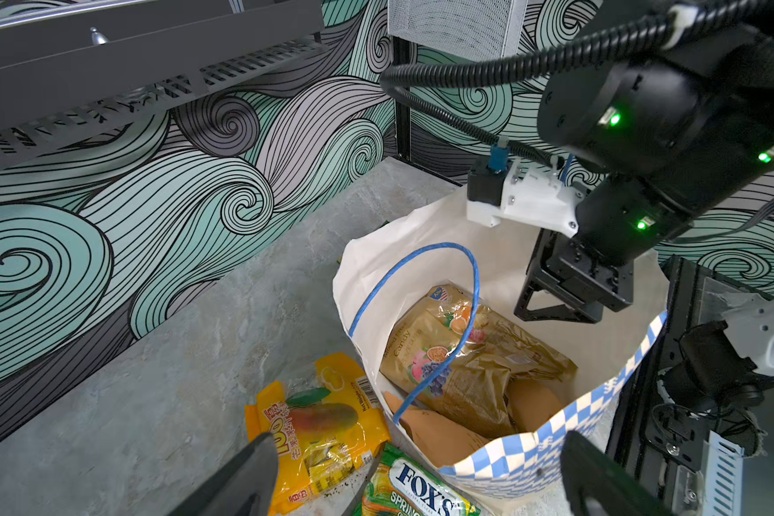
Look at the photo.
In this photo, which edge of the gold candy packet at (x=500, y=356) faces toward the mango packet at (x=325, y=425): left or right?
Left.
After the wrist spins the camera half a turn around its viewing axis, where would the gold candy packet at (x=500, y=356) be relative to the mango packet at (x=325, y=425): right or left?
Left.
